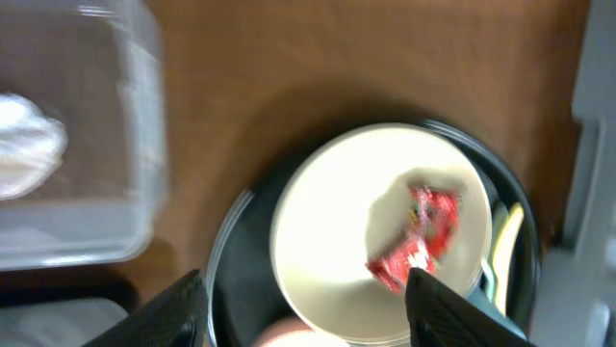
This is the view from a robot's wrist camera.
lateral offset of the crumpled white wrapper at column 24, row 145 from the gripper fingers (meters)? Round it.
Left by 0.22 m
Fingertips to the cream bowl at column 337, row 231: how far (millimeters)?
229 mm
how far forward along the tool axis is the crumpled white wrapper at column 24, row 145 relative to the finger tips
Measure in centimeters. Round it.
15 cm
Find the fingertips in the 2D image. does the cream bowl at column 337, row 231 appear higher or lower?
Higher
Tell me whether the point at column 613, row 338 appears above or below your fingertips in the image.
Below
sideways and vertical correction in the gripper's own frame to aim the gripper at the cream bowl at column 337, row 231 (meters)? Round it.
Right by 0.03 m / down by 0.12 m
